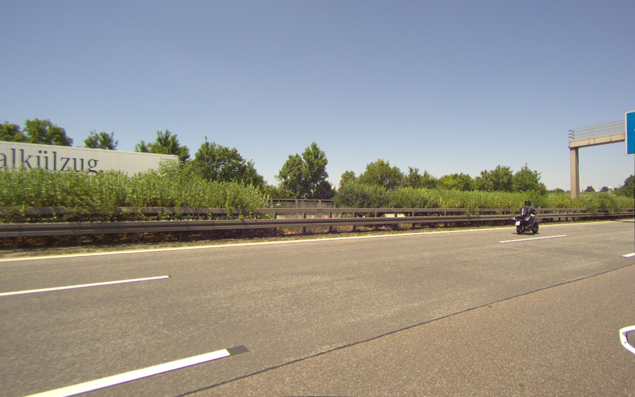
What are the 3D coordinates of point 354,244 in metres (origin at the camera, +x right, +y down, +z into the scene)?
(1.05, 1.30, 10.03)

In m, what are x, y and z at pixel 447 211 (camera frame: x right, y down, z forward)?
(7.73, 0.60, 19.70)

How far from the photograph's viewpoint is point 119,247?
8.75 m

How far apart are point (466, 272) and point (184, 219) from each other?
837 centimetres

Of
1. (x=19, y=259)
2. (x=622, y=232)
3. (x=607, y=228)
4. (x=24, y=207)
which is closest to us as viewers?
(x=19, y=259)

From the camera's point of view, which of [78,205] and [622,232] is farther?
[622,232]

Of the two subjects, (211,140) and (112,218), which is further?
(211,140)

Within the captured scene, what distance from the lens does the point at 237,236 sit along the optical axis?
11205mm

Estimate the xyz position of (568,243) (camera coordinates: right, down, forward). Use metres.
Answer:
(8.70, 1.45, 11.39)

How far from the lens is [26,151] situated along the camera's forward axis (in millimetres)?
16895

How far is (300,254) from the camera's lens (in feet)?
27.2

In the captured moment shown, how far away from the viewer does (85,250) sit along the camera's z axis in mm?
8343

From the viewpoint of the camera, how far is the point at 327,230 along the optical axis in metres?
13.5

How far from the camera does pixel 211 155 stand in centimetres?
3267

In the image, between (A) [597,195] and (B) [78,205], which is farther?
(A) [597,195]

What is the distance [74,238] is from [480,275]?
10.6 metres

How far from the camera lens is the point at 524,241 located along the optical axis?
1175 cm

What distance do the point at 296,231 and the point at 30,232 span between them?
8.03 m

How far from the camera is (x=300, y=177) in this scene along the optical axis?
39018mm

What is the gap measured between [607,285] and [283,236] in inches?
352

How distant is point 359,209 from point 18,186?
12230 millimetres

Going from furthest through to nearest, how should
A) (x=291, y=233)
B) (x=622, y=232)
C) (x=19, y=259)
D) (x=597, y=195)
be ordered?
(x=597, y=195), (x=622, y=232), (x=291, y=233), (x=19, y=259)

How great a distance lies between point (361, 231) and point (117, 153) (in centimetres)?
1513
